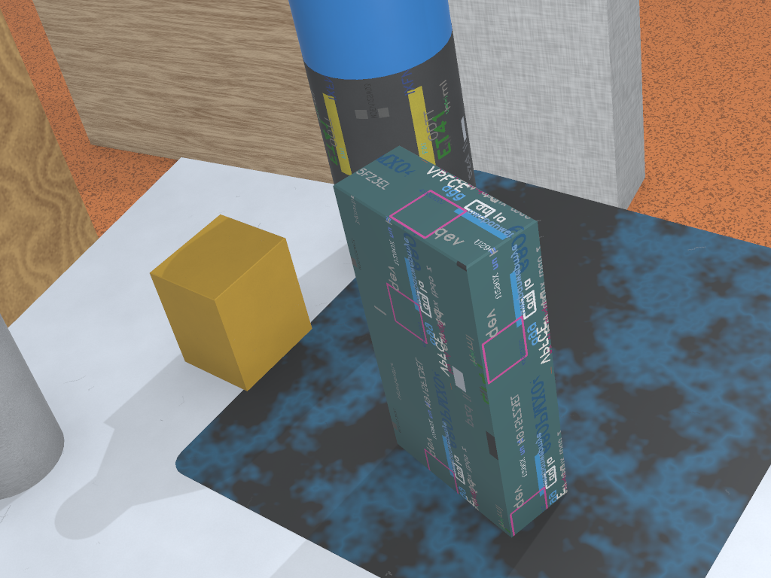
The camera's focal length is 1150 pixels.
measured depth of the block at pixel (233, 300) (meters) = 0.651
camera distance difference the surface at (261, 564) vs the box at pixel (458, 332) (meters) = 0.093
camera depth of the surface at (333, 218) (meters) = 0.803
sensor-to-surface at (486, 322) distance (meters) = 0.483
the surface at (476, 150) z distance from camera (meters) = 2.194
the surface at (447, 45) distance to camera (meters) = 0.646
